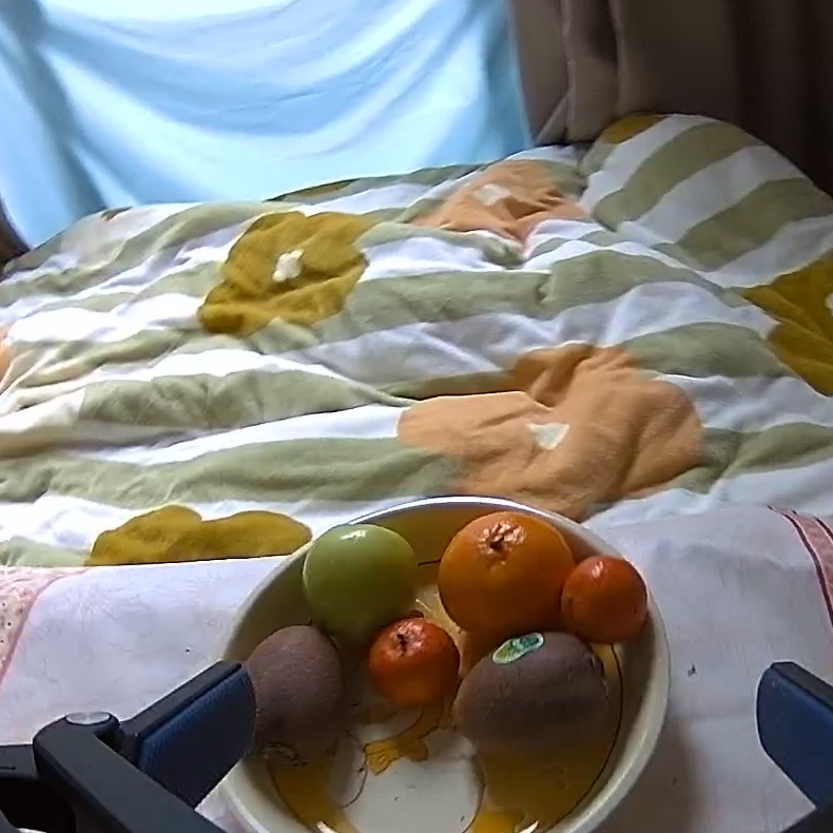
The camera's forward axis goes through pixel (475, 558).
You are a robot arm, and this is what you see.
1. Give the position of the green apple in the camera frame (x forward, y right, z up), in cm.
(34.4, -6.1, -4.3)
